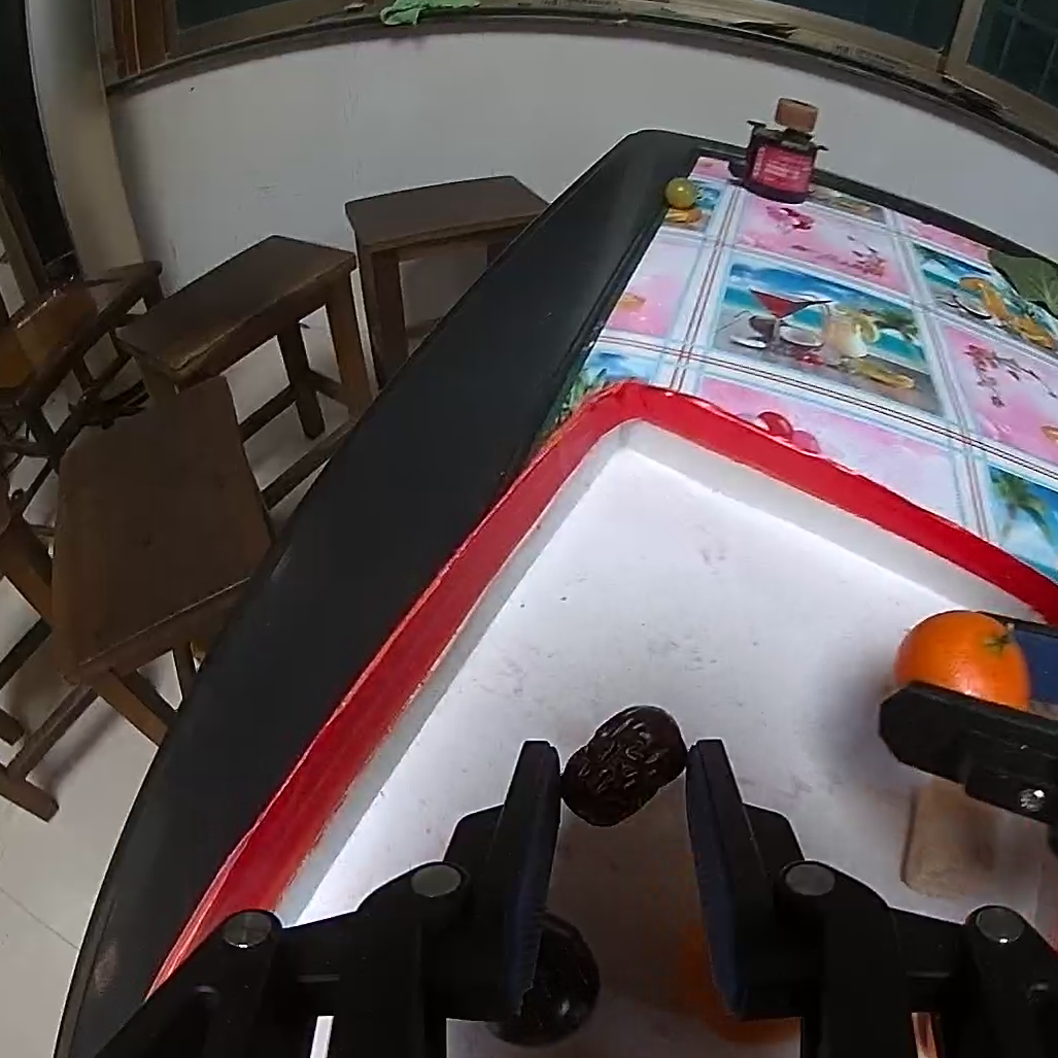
**Question:** the depth at the wrinkled dark date near (638, 750) in m? Reply in plain English.
**Answer:** The range from the camera to the wrinkled dark date near (638, 750) is 0.12 metres.

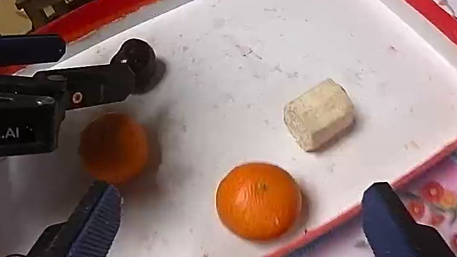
**Question:** the depth at the pale cane chunk near (317, 115) in m? Reply in plain English.
**Answer:** The range from the camera to the pale cane chunk near (317, 115) is 0.18 metres.

